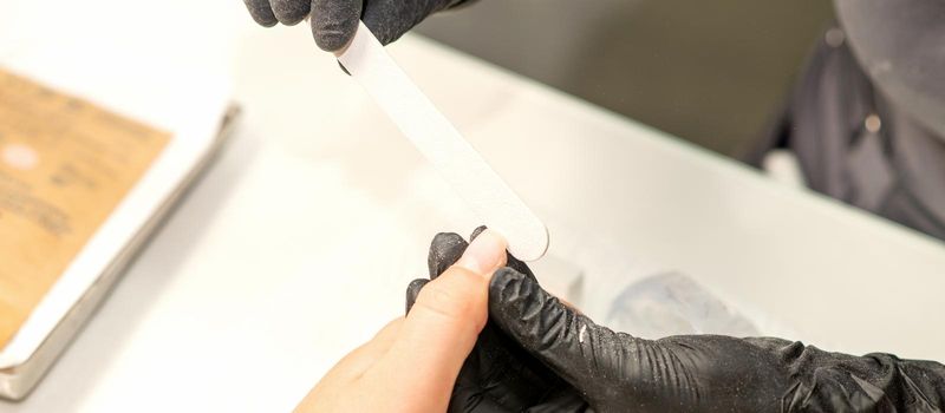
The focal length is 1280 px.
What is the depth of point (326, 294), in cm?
63.6
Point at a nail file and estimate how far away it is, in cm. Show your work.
Pixel: (444, 145)
Edges: (352, 41), (541, 254)
Size in the image = sqrt((541 - 352)**2 + (254 - 41)**2) = 285 px
True size ~ 11.8 cm
Depth = focal length * true size / size in the image = 1280 * 11.8 / 285 = 53.0 cm
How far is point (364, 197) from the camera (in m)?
0.685
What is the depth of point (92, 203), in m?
0.631
